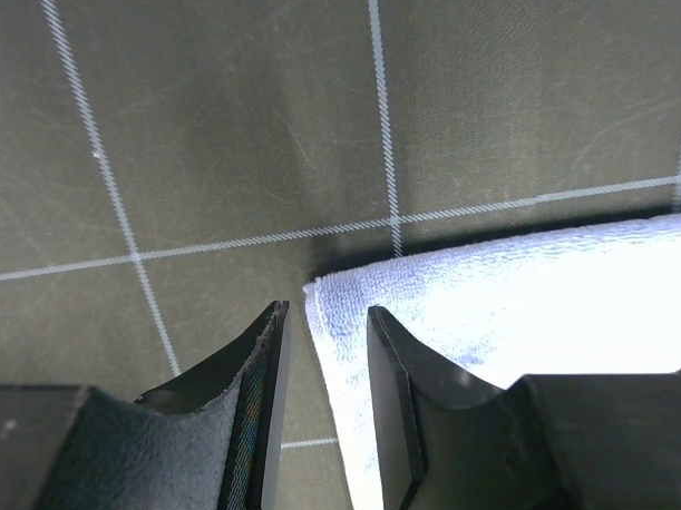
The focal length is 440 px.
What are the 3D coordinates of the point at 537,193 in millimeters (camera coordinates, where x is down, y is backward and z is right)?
(-23, -166, 75)

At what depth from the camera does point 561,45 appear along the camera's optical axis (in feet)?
0.48

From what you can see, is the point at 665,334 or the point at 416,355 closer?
the point at 416,355

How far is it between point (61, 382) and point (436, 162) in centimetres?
19.3

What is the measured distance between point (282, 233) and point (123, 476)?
0.14 metres

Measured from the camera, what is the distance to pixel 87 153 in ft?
0.52

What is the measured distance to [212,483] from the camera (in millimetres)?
61

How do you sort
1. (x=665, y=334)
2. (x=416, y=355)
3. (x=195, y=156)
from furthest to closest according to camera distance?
1. (x=665, y=334)
2. (x=195, y=156)
3. (x=416, y=355)

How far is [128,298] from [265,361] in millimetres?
110

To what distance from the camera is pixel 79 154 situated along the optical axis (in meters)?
0.16

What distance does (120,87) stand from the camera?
15.0 cm

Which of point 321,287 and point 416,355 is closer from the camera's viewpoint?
point 416,355

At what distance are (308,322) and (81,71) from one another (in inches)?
4.81

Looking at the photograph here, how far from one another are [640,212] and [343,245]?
116mm

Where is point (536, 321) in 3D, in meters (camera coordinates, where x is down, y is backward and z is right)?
(0.027, -0.178, 0.080)

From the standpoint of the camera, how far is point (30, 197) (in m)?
0.17

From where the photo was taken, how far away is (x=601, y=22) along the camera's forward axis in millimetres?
143

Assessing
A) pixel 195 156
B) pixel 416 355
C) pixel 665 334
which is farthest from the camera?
pixel 665 334

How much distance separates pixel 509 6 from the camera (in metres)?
0.14

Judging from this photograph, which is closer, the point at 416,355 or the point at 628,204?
the point at 416,355

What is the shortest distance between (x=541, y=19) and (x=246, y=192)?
11.6 cm

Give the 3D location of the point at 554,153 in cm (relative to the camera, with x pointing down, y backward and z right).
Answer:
(-3.7, -16.0, 7.8)

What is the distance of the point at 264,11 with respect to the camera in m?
0.14
